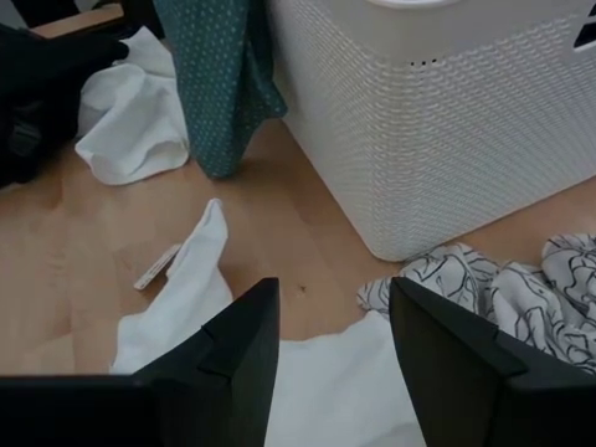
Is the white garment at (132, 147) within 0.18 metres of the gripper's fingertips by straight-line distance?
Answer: no
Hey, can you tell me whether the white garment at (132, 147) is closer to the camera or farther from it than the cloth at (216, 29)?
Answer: farther
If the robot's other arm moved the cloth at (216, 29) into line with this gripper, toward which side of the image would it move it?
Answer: right
